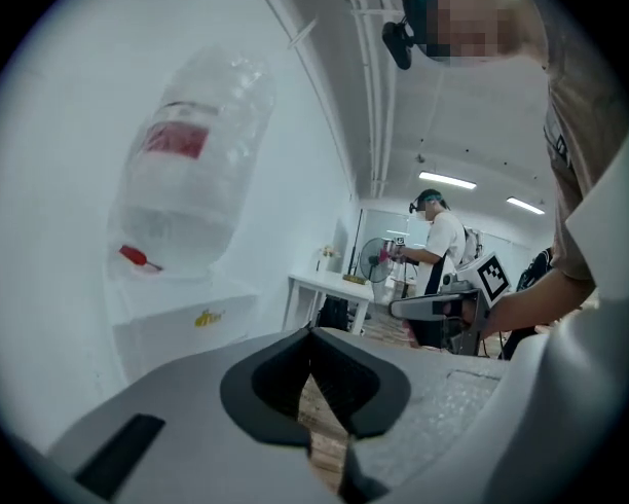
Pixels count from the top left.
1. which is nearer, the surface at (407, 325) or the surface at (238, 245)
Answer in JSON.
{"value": "surface at (407, 325)"}
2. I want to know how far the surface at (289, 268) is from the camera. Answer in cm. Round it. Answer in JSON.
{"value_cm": 111}
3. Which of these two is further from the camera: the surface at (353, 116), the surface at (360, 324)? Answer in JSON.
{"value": "surface at (353, 116)"}
